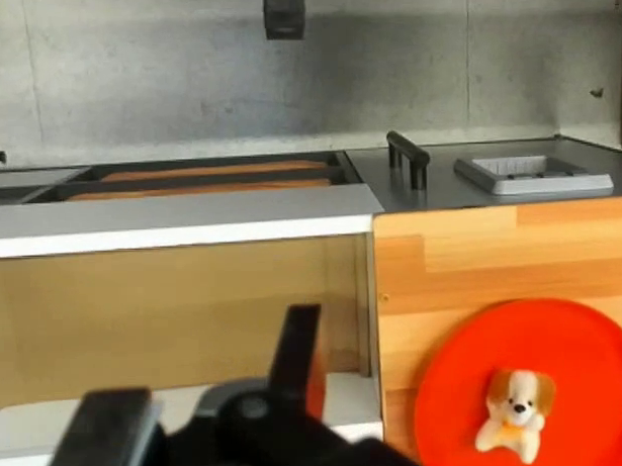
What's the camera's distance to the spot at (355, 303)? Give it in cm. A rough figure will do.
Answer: Looks like 64 cm.
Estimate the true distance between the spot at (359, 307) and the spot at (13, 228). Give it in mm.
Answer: Estimated: 286 mm.
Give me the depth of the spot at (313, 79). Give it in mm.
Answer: Roughly 1113 mm.
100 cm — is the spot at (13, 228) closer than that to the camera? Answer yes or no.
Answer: yes
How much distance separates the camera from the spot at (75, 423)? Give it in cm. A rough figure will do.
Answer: Roughly 11 cm from the viewpoint.
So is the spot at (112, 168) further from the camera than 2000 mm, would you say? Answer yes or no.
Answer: no
